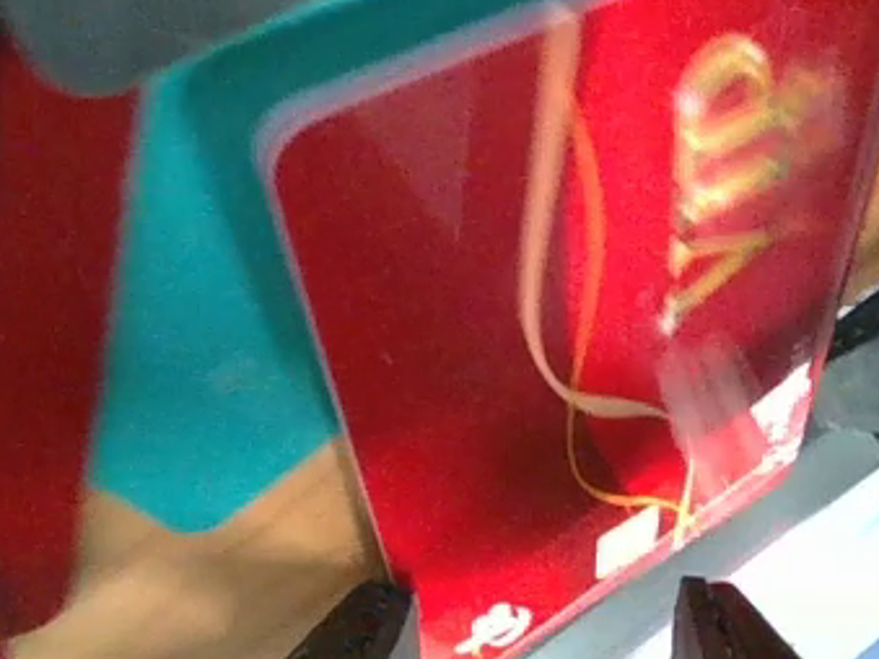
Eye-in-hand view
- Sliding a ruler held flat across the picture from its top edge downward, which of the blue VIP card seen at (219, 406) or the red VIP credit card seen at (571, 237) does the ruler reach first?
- the red VIP credit card
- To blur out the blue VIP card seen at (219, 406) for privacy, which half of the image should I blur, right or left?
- left
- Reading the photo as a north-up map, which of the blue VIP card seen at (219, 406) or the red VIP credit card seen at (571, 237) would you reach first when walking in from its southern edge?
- the blue VIP card
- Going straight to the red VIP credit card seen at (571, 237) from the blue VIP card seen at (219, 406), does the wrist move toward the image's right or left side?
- right
